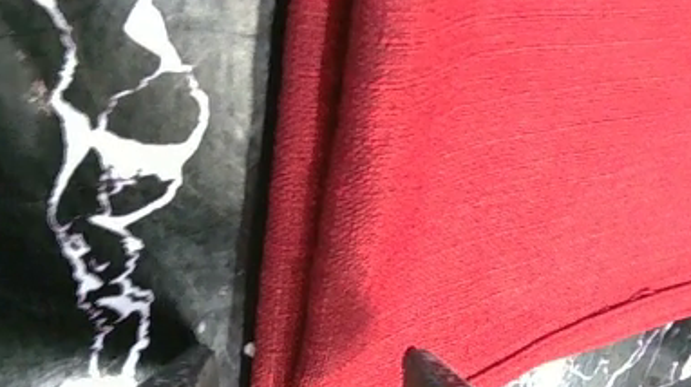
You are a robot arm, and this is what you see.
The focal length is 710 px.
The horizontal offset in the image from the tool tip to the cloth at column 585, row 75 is 6.5 centimeters right.
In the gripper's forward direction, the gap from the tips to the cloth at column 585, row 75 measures 6.1 centimeters.
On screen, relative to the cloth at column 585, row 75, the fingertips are lower.
